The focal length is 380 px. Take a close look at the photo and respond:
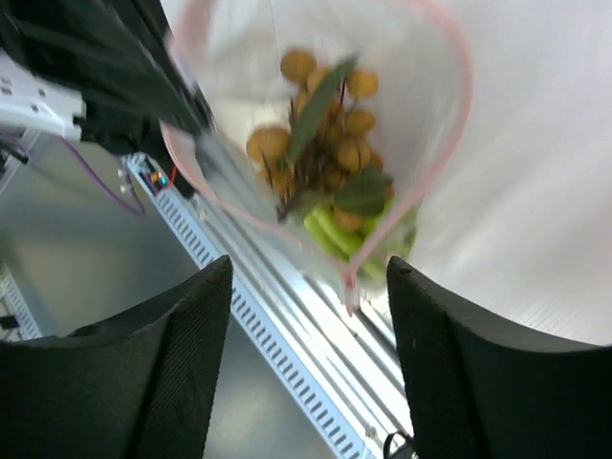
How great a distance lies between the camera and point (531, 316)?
0.373 metres

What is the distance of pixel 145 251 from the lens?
590mm

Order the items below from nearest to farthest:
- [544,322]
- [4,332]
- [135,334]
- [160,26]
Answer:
[135,334] → [160,26] → [544,322] → [4,332]

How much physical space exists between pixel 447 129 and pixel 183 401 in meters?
0.403

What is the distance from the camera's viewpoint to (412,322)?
4.42 inches

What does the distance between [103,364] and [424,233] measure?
1.292 feet

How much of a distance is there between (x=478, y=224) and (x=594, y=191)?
108 mm

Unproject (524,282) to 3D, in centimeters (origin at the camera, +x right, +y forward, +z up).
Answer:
(21.8, 37.8, -5.1)

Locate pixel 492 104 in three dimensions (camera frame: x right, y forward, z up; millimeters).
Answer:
(197, 400, 138)

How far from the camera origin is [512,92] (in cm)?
39.4

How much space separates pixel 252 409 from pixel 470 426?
18.56 inches

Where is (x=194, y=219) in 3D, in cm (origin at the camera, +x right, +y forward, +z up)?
(-17.1, 55.2, 1.9)

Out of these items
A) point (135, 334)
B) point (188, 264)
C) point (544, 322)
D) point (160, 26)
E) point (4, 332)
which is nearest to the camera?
point (135, 334)

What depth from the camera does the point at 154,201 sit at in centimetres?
58.6

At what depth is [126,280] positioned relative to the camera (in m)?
0.601

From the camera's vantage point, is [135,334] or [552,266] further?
[552,266]

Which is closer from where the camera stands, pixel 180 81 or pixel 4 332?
pixel 180 81

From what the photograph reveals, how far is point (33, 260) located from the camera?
2.314 feet

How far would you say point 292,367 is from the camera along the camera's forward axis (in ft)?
1.554

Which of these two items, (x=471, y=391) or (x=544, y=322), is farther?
(x=544, y=322)

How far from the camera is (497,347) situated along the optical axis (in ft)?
0.213

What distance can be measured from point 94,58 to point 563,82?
0.418 meters

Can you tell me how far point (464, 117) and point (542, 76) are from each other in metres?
0.083
